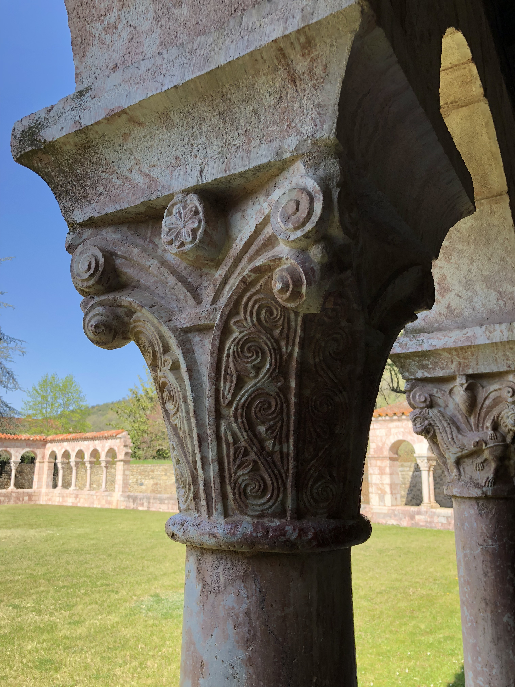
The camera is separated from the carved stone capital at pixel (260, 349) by 823 millimetres.
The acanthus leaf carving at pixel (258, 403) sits 828 millimetres from the camera.
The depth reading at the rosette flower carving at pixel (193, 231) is 862 millimetres.
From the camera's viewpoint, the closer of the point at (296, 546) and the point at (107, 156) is the point at (296, 546).
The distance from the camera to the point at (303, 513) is 835 millimetres.
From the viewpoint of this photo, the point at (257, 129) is 830 millimetres away.
